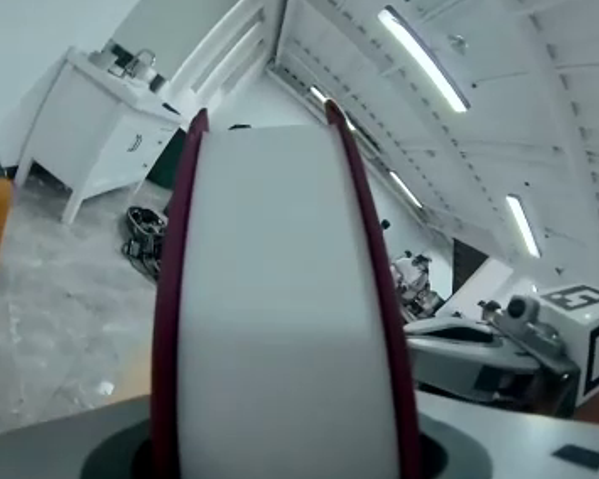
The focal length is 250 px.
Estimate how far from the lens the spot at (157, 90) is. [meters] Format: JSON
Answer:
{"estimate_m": 2.46}
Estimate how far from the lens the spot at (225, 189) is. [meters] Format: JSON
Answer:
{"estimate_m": 0.09}
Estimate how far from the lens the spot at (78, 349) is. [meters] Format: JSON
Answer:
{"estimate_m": 0.71}
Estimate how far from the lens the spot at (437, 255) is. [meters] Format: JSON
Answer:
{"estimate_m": 5.57}
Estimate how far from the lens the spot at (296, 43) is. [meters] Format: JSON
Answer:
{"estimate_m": 3.94}
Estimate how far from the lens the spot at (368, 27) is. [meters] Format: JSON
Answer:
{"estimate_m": 2.49}
